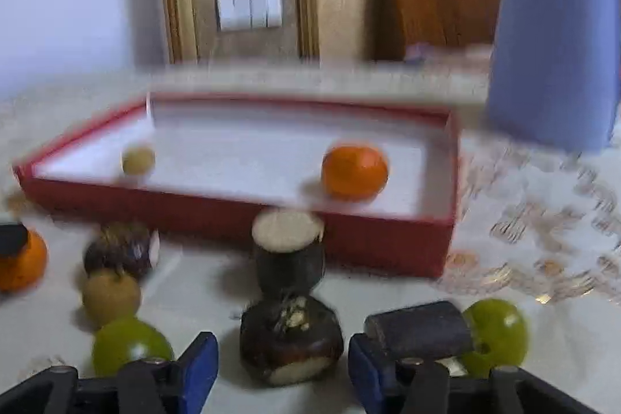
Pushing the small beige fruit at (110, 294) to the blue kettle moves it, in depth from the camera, farther
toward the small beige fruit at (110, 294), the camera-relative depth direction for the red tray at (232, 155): closer
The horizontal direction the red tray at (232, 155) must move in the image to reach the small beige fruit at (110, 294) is left.
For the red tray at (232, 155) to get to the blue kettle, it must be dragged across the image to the right.
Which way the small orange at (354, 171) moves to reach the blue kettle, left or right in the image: right.
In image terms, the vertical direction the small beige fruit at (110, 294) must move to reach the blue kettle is up.
